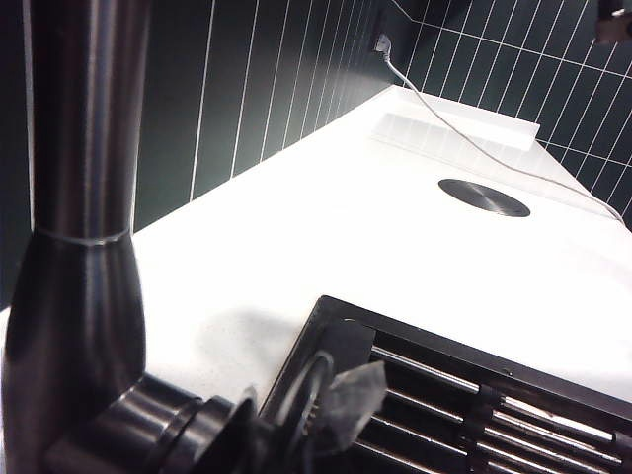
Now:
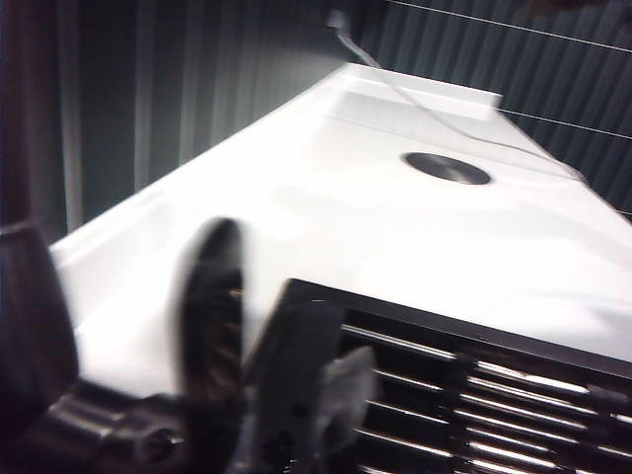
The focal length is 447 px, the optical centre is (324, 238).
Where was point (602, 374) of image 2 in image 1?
[630, 423]
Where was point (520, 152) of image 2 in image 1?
[559, 186]
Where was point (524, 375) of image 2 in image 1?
[550, 416]
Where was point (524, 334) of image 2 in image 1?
[553, 374]
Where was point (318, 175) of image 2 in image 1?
[352, 194]
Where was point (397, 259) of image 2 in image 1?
[427, 285]
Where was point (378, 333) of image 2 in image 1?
[406, 358]
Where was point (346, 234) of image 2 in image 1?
[377, 256]
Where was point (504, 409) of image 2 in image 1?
[528, 447]
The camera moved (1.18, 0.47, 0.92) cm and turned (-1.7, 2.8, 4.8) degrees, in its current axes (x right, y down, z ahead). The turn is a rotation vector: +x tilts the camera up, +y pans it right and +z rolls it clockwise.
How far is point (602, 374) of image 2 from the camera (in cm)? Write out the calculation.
Match in image 1: (630, 423)
Lens distortion: small
With the camera's turn undone = (630, 423) rotated by (1.7, -2.8, -4.8) degrees = (609, 378)
Shift in x = 609 - 602 = 7 px, too small to triangulate
Depth ≈ 33.2 cm
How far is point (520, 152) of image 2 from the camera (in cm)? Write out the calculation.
Match in image 1: (559, 186)
Lens distortion: small
With the camera's turn undone = (559, 186) rotated by (1.7, -2.8, -4.8) degrees = (527, 156)
Shift in x = 527 - 520 = 7 px, too small to triangulate
Depth ≈ 100.7 cm
